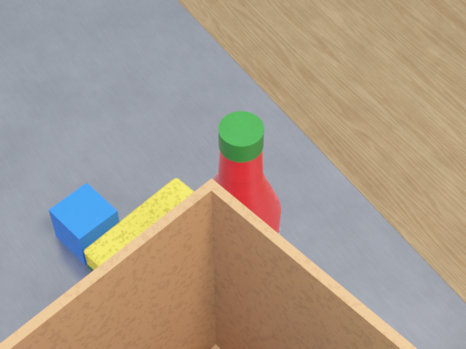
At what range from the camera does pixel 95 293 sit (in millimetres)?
562

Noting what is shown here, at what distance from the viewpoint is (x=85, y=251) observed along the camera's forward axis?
0.794 metres

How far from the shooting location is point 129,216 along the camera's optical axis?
814mm

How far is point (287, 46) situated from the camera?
226.7cm

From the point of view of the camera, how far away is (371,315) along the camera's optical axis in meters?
0.541

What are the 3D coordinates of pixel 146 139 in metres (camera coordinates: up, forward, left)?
(0.033, 0.900, 0.083)

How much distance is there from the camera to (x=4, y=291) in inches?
31.52

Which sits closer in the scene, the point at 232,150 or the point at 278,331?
the point at 232,150

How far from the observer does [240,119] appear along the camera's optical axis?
2.015 ft

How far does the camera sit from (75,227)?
2.590 ft

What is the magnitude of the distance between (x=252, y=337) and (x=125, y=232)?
0.553 ft

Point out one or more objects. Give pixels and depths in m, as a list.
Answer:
- block (82,219): 0.794 m

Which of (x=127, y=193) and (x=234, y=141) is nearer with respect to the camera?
(x=234, y=141)

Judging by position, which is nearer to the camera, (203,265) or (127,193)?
(203,265)

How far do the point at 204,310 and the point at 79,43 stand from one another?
1.268 feet

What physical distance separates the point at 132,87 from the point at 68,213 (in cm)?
19.0

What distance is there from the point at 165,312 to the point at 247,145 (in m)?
0.139

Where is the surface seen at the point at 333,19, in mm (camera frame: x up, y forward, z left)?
(384, 2321, -250)
